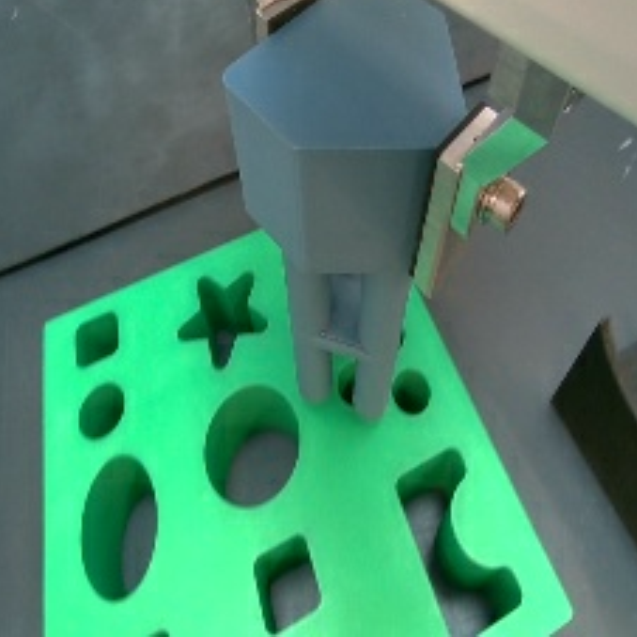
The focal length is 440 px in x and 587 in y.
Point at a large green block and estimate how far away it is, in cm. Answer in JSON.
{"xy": [139, 401], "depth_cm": 25.1}
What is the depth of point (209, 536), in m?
0.22
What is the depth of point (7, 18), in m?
0.32
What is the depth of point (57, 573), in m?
0.21
